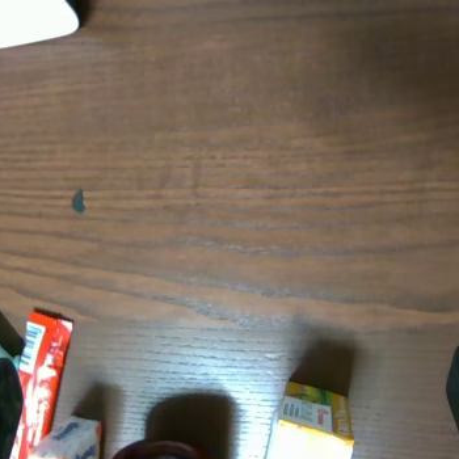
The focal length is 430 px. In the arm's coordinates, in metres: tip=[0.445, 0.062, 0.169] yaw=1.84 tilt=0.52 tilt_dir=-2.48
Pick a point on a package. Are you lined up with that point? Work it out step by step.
Package: pixel (311, 437)
Going straight down, the gripper lands at: (285, 302)
Error right in the image: about 0.018 m
Error up in the image: about -0.060 m
Image right, in the arm's axes = (cos(yaw), sin(yaw)) = (cos(1.84), sin(1.84)) = (-0.266, 0.964)
Image up, in the arm's axes = (-sin(yaw), cos(yaw)) = (-0.964, -0.266)
Move = error right * image right + error up * image up = 0.018 * (-0.266, 0.964) + (-0.060) * (-0.964, -0.266) = (0.053, 0.033) m
Target = tip + move = (0.445, 0.062) + (0.053, 0.033) = (0.498, 0.095) m
Length of the move = sqrt(0.053^2 + 0.033^2) = 0.062 m
Lined up (within 0.02 m)? 0.062 >= 0.02, so no
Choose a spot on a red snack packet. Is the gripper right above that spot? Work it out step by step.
Red snack packet: pixel (46, 339)
Going straight down, the gripper lands at: (285, 302)
Error right in the image: about -0.165 m
Error up in the image: about -0.030 m
Image right, in the arm's axes = (cos(yaw), sin(yaw)) = (cos(1.84), sin(1.84)) = (-0.266, 0.964)
Image up, in the arm's axes = (-sin(yaw), cos(yaw)) = (-0.964, -0.266)
Move = error right * image right + error up * image up = -0.165 * (-0.266, 0.964) + (-0.030) * (-0.964, -0.266) = (0.073, -0.151) m
Target = tip + move = (0.445, 0.062) + (0.073, -0.151) = (0.518, -0.089) m
Length of the move = sqrt(0.073^2 + (-0.151)^2) = 0.168 m
Lined up (within 0.02 m)? 0.168 >= 0.02, so no
